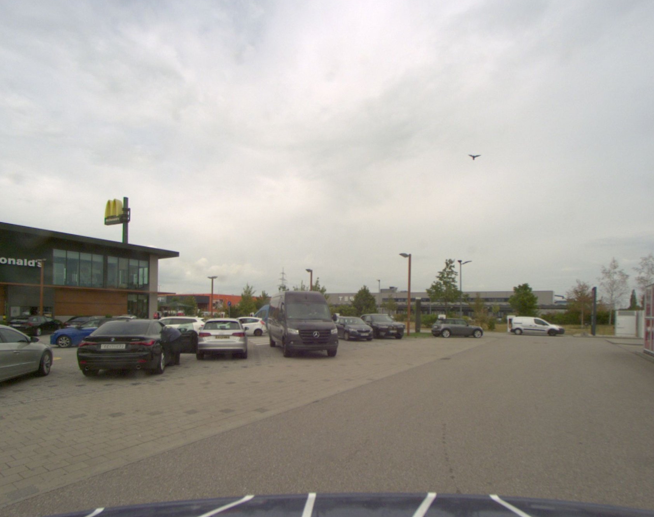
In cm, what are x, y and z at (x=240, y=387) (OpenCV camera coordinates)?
(-204, 303, 788)

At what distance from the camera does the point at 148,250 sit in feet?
137

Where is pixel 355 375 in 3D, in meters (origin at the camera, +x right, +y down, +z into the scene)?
(0.78, 3.28, 9.61)

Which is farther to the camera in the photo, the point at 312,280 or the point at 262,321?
the point at 312,280

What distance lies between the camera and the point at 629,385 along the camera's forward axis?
7.97 m

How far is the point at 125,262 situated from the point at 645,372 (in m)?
44.7

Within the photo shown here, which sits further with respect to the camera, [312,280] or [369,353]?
[312,280]

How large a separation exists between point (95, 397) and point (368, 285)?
47.1 meters

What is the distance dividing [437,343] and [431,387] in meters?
13.1

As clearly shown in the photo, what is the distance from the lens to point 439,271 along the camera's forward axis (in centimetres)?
3078

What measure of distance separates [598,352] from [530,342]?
653 cm

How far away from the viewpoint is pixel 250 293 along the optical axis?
1639 inches

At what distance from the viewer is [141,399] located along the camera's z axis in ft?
21.9

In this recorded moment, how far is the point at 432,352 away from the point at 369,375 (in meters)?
7.42

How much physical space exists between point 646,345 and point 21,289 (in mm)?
44207

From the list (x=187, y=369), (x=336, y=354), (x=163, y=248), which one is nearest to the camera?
(x=187, y=369)

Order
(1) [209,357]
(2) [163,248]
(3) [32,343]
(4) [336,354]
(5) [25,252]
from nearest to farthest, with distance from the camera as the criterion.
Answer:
(3) [32,343]
(1) [209,357]
(4) [336,354]
(5) [25,252]
(2) [163,248]

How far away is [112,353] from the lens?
25.7 ft

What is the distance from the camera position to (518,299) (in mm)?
41844

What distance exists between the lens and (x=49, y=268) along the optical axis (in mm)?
34562

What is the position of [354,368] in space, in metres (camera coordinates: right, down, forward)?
(0.87, 3.50, 10.85)

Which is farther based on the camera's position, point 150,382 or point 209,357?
point 209,357

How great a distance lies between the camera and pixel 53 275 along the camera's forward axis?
34.9 m
